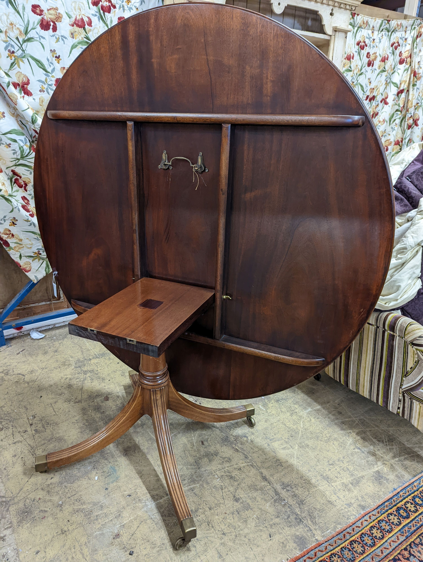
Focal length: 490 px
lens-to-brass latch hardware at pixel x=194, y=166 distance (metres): 1.66
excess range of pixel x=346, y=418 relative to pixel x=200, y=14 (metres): 0.85
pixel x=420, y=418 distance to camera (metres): 2.09
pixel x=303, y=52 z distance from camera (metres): 1.43
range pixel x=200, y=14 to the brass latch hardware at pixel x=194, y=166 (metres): 0.46
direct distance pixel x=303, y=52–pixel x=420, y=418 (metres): 1.56
